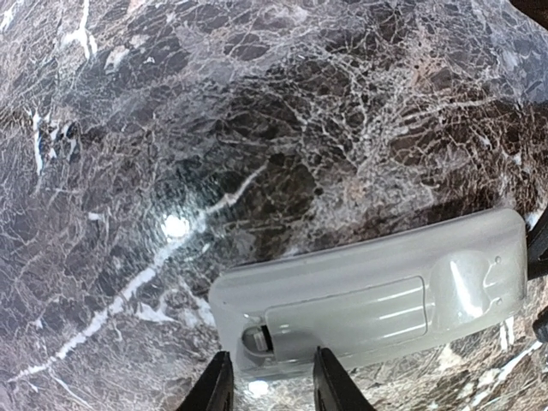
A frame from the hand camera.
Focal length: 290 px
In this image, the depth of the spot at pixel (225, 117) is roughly 0.119 m.
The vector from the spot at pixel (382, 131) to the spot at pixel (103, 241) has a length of 0.138 m.
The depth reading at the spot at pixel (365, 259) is 0.095 m.
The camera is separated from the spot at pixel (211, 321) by 0.123 m.
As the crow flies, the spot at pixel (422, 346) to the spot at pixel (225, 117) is 0.121 m.
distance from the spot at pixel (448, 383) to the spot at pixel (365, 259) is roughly 0.092 m
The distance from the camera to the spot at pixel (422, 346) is 0.091 m.
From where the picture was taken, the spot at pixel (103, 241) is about 0.129 m away.
